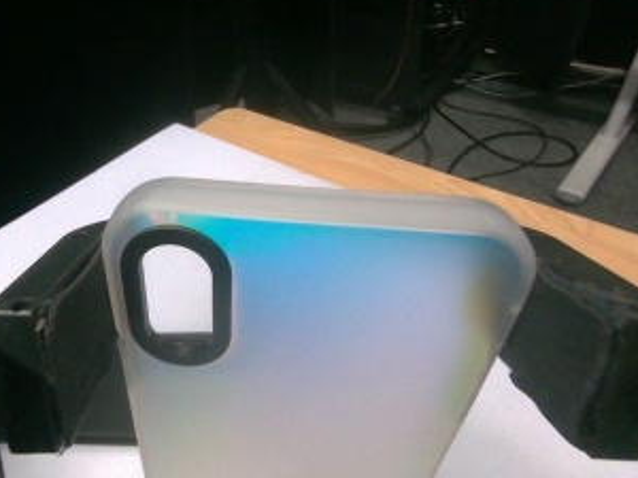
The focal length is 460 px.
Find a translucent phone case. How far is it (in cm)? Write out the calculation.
Location: (315, 340)
Opposite edges: (115, 327), (511, 327)
Apparent size = 511 - 115 = 396 px
Physical size ~ 6.6 cm
Depth = focal length * physical size / apparent size = 460 * 6.6 / 396 = 7.7 cm
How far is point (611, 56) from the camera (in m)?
1.550
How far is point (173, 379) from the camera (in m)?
0.084
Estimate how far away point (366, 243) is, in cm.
6.9
